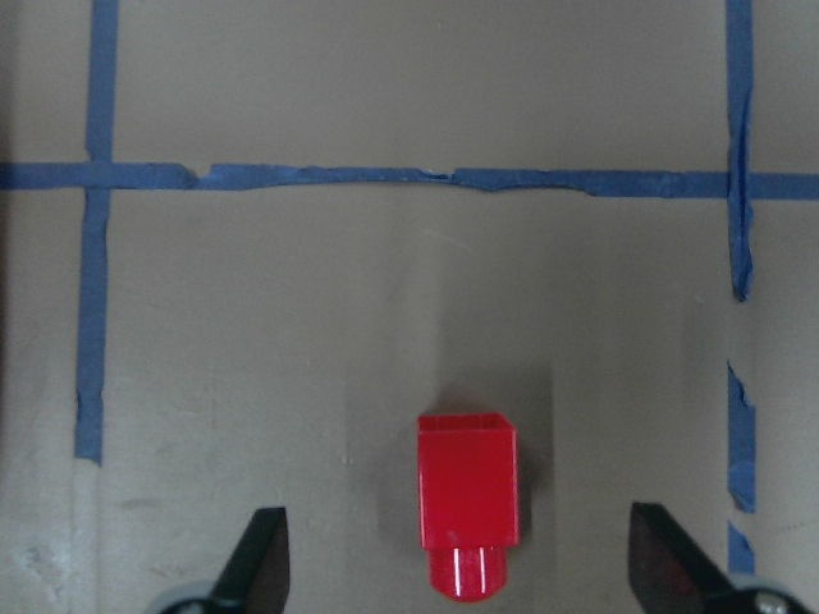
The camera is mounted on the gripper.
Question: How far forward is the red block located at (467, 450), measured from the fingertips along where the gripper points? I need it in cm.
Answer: Approx. 2.7 cm

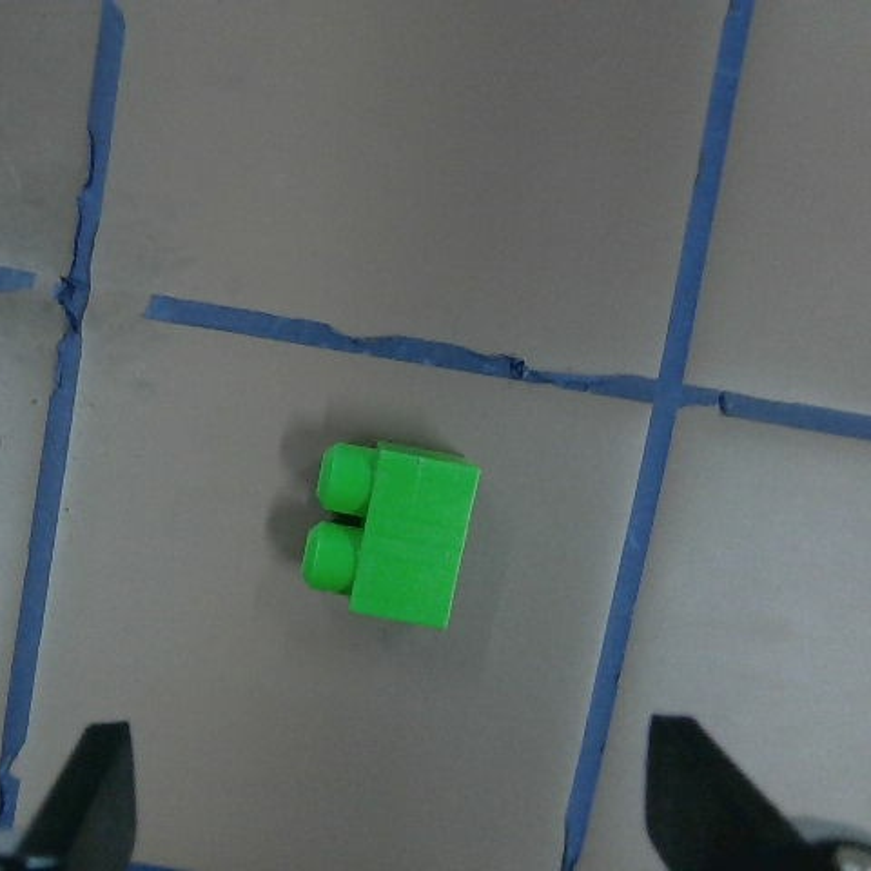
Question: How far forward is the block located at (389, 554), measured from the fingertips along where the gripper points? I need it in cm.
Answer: Approx. 15.2 cm

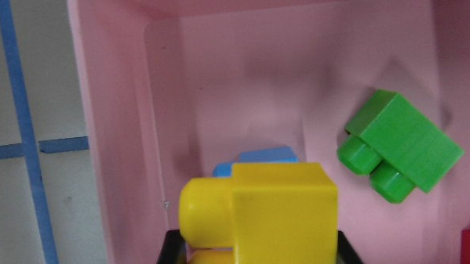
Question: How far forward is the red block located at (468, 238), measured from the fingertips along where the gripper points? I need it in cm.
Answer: Approx. 11.3 cm

